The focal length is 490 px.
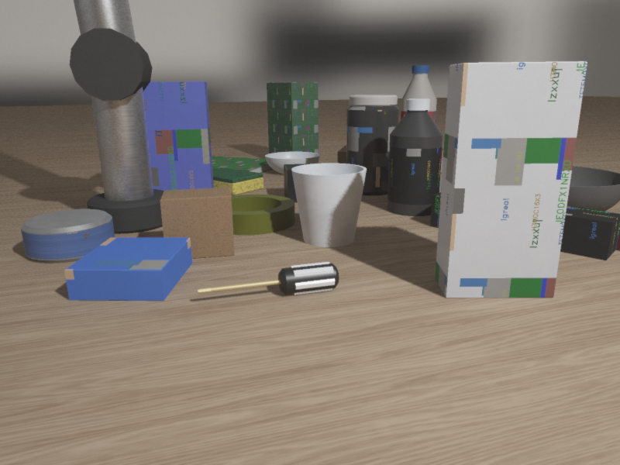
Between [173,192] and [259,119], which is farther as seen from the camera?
[259,119]

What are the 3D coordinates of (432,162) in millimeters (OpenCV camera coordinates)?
(153, -88, 617)

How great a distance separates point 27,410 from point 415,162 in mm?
485

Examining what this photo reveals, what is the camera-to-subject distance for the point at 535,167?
0.360 metres

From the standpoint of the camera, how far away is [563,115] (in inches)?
13.74

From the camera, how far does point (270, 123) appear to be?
1.063 meters

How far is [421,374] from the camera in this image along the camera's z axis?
0.949 ft

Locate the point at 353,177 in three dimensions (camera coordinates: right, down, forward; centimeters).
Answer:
(4.3, -5.5, 49.2)

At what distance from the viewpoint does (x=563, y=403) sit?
0.262m

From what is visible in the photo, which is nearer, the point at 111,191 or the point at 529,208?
the point at 529,208

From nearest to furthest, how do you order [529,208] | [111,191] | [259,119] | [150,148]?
[529,208]
[111,191]
[150,148]
[259,119]

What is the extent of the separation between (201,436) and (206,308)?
0.478 ft

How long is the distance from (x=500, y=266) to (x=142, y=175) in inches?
16.14

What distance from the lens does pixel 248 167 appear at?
0.942 meters

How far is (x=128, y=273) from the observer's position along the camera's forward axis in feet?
1.265

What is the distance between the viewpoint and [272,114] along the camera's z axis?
41.38 inches

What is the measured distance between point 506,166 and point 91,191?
0.667 meters

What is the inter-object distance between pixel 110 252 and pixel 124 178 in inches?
6.72

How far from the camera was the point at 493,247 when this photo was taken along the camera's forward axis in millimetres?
378

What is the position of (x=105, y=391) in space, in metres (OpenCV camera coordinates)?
(-0.115, 0.089, 0.276)

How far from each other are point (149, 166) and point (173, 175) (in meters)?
0.090

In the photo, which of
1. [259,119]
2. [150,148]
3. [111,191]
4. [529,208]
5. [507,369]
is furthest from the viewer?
[259,119]

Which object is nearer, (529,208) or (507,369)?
(507,369)
